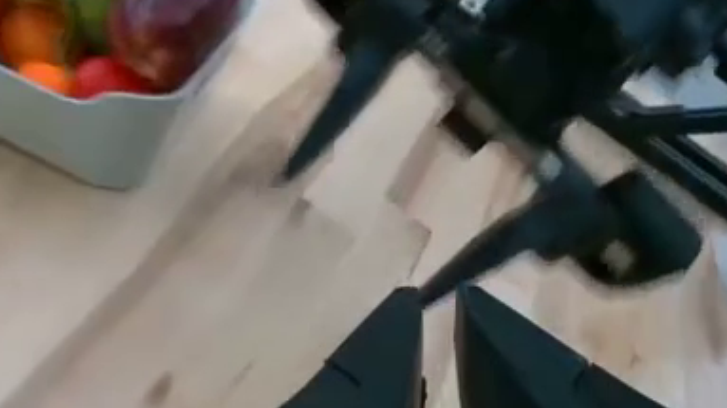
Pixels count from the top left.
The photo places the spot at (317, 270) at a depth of 369 mm.
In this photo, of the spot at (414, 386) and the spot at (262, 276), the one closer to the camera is the spot at (414, 386).
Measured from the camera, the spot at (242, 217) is 369 mm away.
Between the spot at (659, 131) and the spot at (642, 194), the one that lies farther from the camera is the spot at (659, 131).
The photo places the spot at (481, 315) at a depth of 91 mm.
